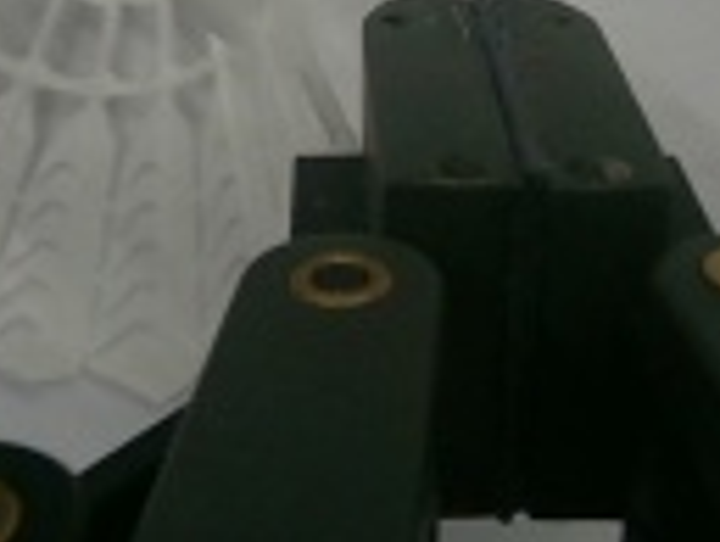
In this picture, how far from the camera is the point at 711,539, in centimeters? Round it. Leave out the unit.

7

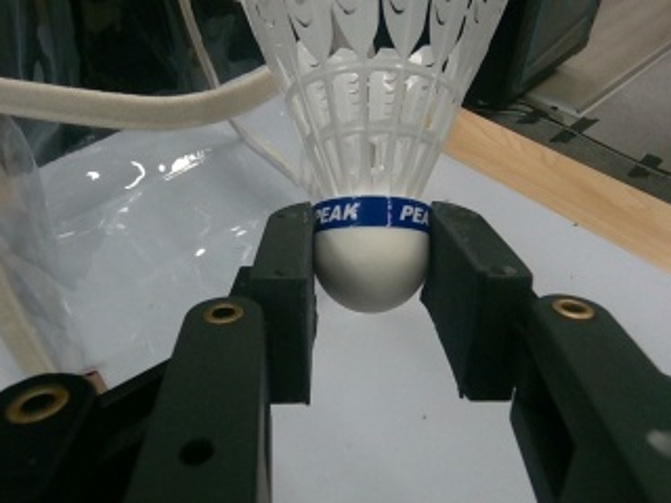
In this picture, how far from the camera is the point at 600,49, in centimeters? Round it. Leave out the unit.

202

